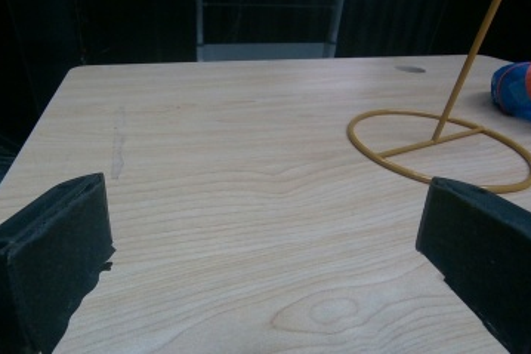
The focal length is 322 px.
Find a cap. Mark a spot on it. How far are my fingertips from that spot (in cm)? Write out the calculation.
Where the fingertips would meet: at (261, 198), depth ≈ 11.4 cm
Cap: at (522, 88), depth ≈ 35.3 cm
Forward = object depth - fingertip depth = 35.3 - 11.4 = 23.9 cm
Right of the fingertips ≈ 31.0 cm
Down from the fingertips ≈ -10.5 cm
Total distance = sqrt(forward^2 + right^2 + down^2) = sqrt(23.9^2 + 31.0^2 + (-10.5)^2) = 40.5 cm
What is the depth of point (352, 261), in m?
0.181
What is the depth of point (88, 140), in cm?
29.5
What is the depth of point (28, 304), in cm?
5.8
